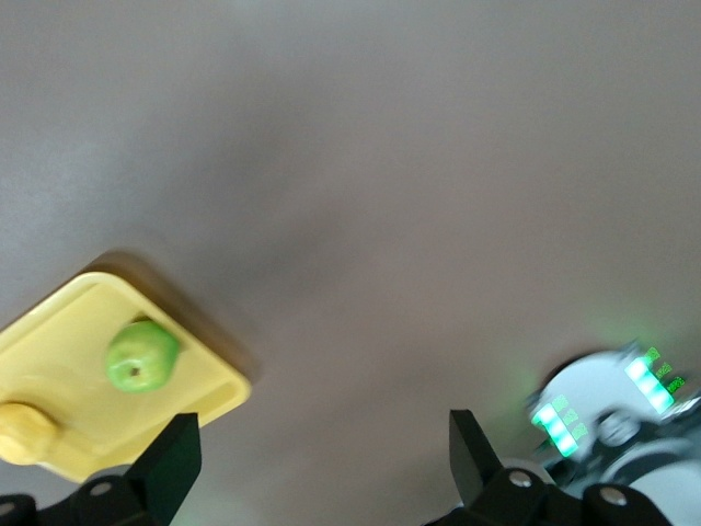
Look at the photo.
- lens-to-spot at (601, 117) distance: 0.451 m
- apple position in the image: (139, 356)
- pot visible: N
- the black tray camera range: No black tray in view
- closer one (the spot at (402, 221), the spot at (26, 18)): The spot at (26, 18)
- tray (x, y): (208, 384)
